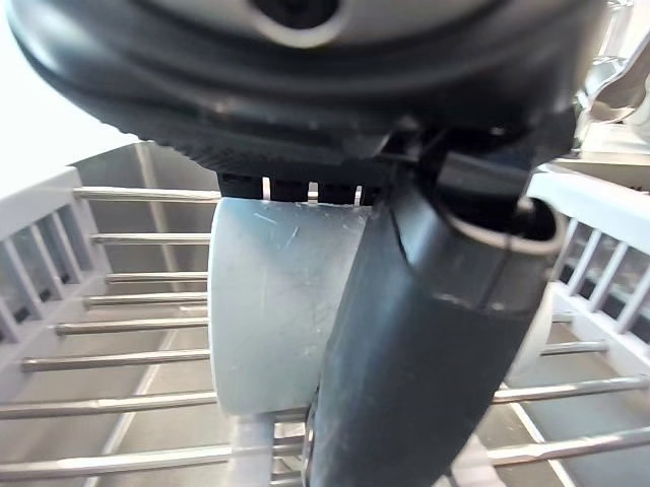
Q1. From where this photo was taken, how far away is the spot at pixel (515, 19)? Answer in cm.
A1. 4.0 centimetres

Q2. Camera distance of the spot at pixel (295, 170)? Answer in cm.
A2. 8.5 centimetres

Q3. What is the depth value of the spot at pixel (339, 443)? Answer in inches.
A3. 2.9 inches

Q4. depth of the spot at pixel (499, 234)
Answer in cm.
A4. 5.0 centimetres

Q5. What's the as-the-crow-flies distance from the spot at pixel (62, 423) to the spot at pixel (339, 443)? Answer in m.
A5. 0.125 metres

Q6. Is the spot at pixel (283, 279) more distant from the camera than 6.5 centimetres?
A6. yes

